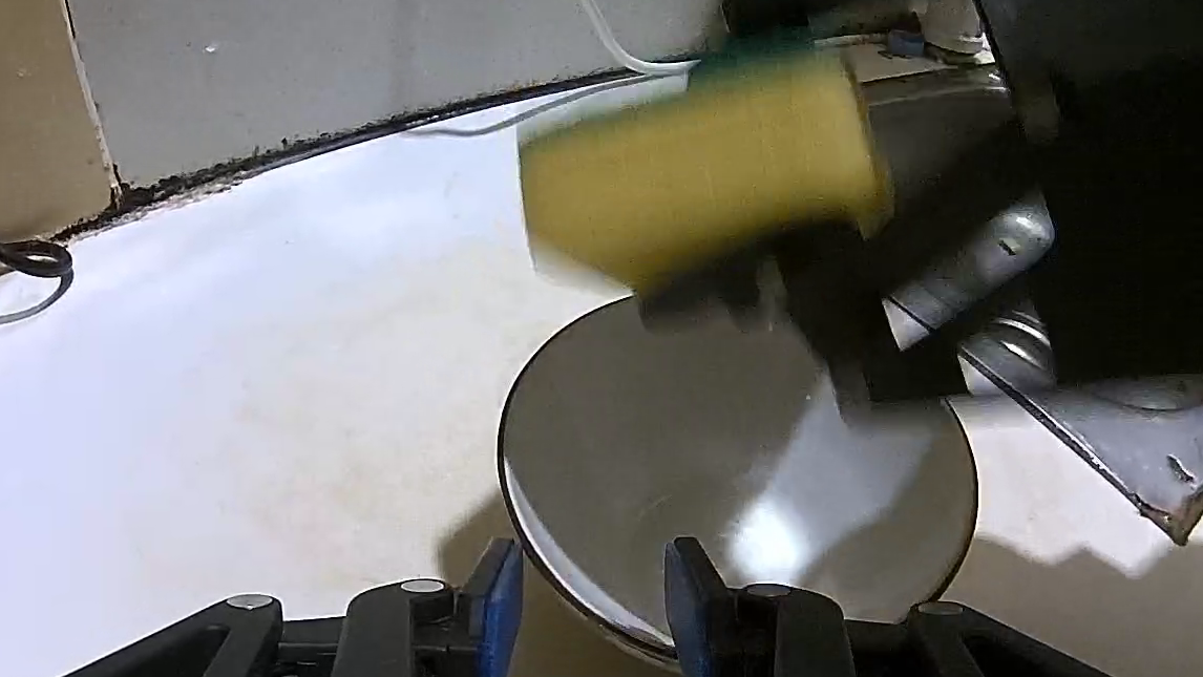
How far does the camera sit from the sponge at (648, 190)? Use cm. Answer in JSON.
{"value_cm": 14.8}

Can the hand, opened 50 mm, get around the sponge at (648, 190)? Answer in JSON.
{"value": true}

